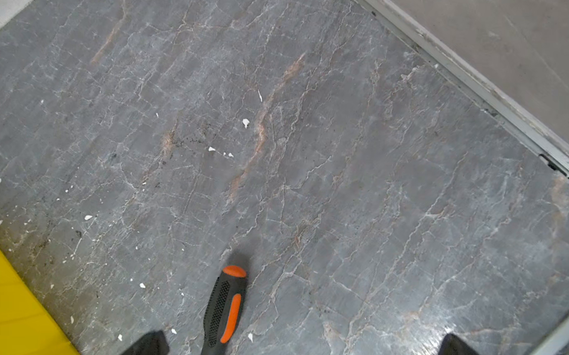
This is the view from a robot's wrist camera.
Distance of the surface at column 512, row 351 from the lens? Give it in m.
0.213

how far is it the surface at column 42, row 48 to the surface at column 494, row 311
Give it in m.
0.613

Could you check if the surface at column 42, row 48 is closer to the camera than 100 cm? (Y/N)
Y

